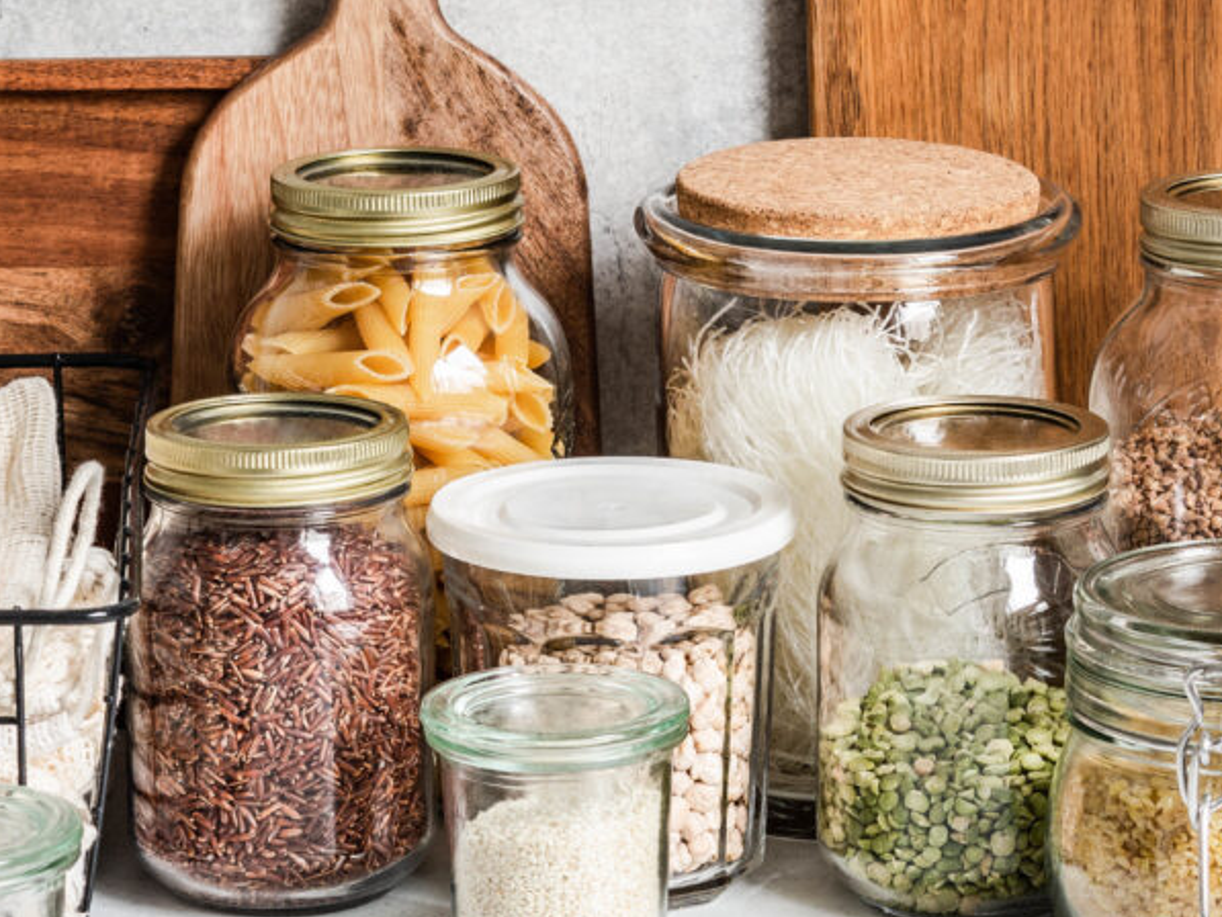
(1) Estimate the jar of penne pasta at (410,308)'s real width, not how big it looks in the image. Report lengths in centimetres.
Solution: Around 9.1 centimetres, I'd say.
